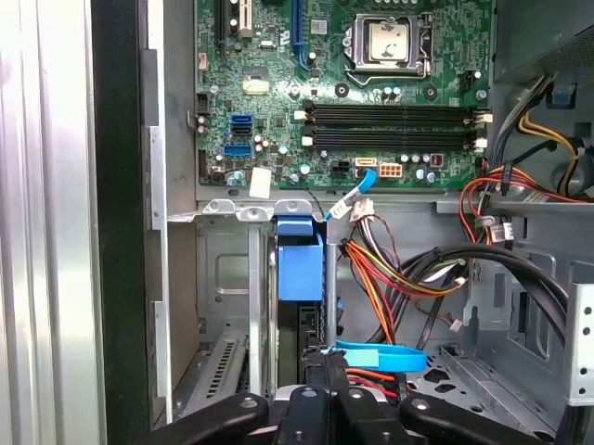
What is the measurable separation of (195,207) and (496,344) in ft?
0.912

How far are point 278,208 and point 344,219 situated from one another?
161 millimetres

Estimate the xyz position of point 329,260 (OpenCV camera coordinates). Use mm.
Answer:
(16, 17, 186)

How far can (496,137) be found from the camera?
1.052 ft

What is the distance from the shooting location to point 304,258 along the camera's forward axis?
0.174 m

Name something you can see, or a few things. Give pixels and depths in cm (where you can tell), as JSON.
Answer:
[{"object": "blue ribbon cable", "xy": [380, 356]}, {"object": "disk", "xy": [300, 264], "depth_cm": 17.4}]

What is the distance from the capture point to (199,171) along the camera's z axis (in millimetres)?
305

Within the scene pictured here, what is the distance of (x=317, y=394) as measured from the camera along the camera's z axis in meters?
0.112

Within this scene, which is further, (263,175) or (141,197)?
(263,175)

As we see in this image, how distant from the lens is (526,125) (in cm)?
28.3

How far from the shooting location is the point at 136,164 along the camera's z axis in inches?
6.03

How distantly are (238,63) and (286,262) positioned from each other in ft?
0.671

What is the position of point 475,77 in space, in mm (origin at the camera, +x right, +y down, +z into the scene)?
(149, -125, 303)

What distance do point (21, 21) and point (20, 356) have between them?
5.46 inches

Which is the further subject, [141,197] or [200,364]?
[200,364]

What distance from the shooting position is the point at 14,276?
0.151 m

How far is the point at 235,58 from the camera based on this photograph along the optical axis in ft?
0.992
